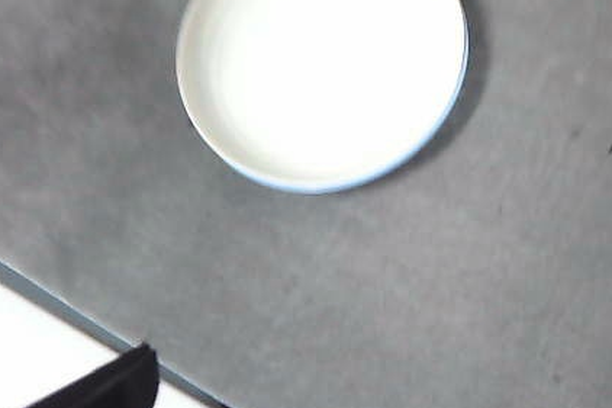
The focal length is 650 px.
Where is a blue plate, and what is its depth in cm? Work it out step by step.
Location: (456, 79)
Endpoints: (183, 104), (460, 0)
Apparent size = sqrt((460 - 183)^2 + (104 - 0)^2) = 296 px
Actual size: about 20.5 cm
Depth = focal length * actual size / apparent size = 650 * 20.5 / 296 = 45.0 cm
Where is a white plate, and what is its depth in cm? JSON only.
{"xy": [321, 51], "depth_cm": 47.8}
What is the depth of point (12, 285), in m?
0.47
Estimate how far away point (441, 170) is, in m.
0.44
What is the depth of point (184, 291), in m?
0.44
